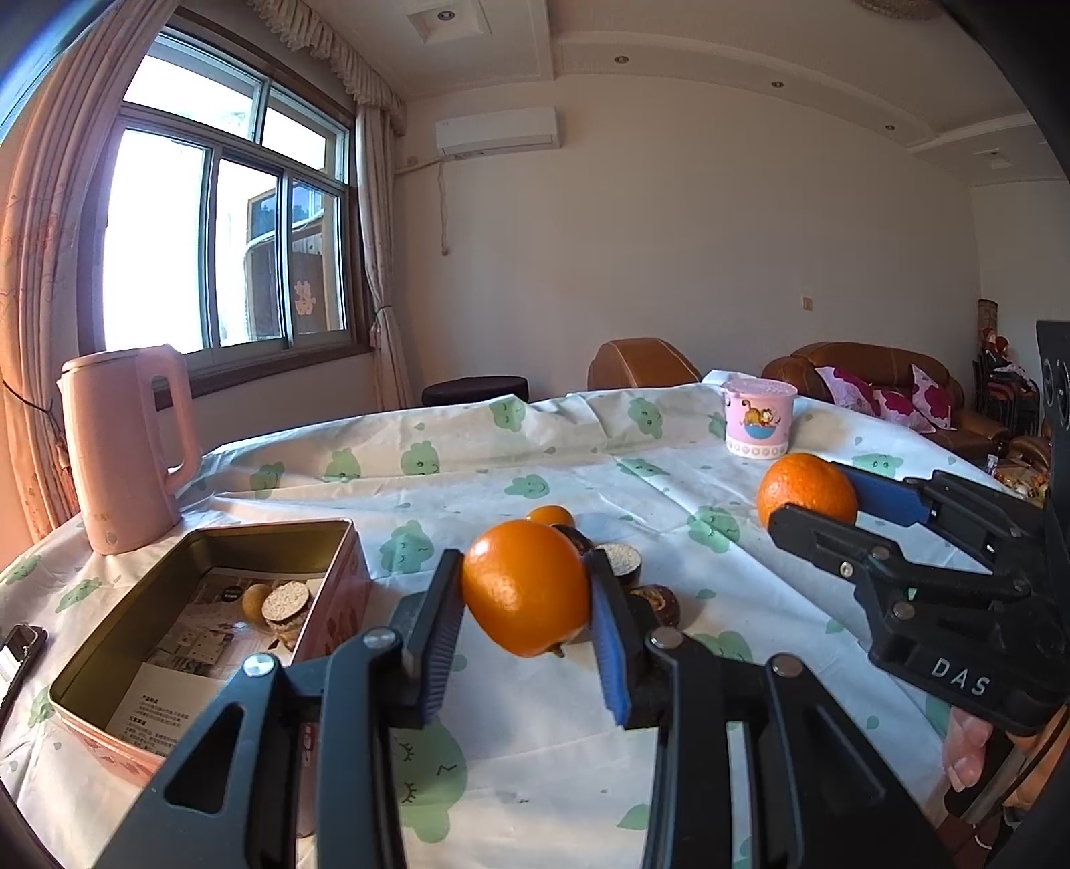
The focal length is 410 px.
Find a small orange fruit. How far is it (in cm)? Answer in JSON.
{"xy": [525, 589], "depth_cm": 9.7}
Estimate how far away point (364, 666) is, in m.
0.067
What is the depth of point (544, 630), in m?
0.095
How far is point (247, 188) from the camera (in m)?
1.210
